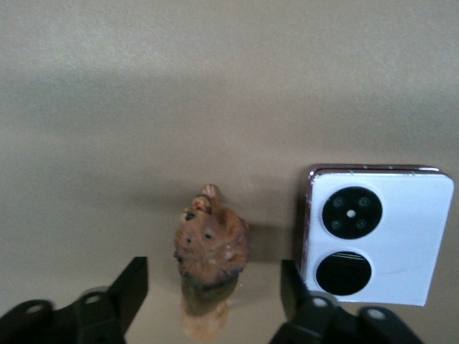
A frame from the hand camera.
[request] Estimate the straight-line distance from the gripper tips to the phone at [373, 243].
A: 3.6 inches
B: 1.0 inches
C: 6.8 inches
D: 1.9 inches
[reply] A
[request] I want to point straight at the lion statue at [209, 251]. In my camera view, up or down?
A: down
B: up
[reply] B
